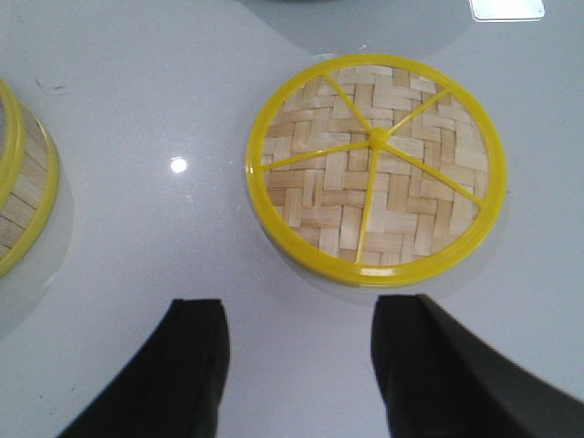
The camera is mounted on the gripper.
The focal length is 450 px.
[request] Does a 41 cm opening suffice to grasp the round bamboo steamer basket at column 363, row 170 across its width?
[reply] Yes
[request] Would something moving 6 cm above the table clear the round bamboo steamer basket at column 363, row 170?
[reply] Yes
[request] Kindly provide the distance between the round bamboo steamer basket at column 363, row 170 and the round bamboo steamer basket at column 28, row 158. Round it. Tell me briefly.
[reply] Approximately 27 cm.
